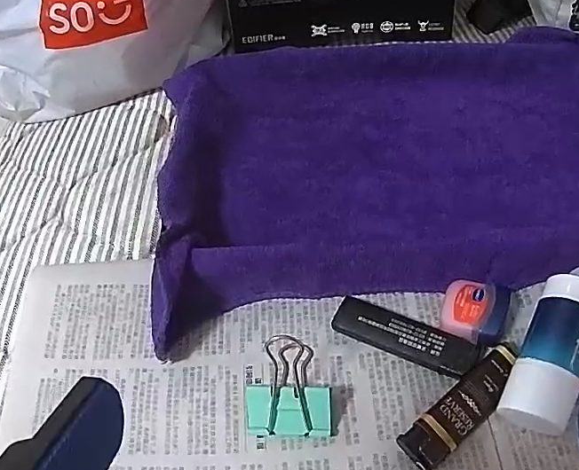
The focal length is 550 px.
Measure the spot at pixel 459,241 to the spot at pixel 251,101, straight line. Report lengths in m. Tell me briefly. 0.219 meters
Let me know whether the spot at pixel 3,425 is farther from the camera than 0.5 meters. no
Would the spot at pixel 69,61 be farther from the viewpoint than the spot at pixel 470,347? yes
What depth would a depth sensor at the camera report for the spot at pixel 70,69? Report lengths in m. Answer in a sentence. That's 0.415 meters.
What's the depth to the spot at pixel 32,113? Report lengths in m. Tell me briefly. Roughly 0.458 meters.
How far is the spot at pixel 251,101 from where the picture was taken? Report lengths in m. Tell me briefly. Roughly 0.426 meters from the viewpoint.
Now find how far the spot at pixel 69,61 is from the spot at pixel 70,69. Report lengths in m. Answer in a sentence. That's roughly 0.009 meters.
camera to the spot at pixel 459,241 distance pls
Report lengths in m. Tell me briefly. Estimated at 0.281 meters.
